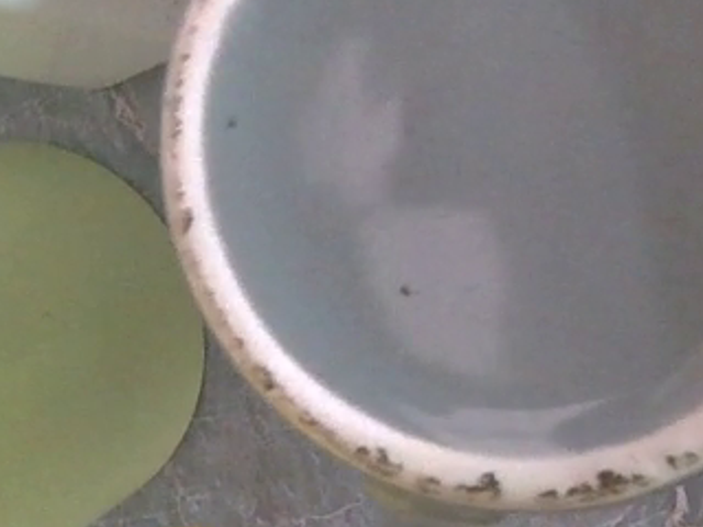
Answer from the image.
Camera distance of the spot at (x=354, y=363)? Tell me briefly.
The spot at (x=354, y=363) sits about 6.9 centimetres away.
please estimate depth for the spot at (x=480, y=372)
Tell me briefly.
Close to 6.8 centimetres.
am i right that the spot at (x=34, y=176) is further from camera than the spot at (x=354, y=409)
Yes
What distance is there between the spot at (x=491, y=389) and the spot at (x=194, y=512)? Tell me briefly.
Around 13.7 centimetres.
Compute the depth of the spot at (x=194, y=512) in camera coordinates. Tell me briefly.
I'd say 19.0 centimetres.
